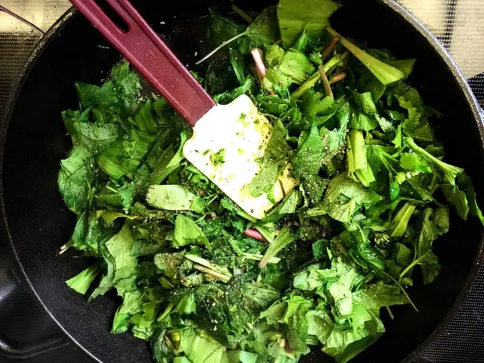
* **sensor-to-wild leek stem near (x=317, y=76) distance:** 0.481 m.
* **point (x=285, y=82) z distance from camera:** 0.474 m.
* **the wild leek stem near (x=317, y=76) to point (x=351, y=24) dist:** 0.045 m.
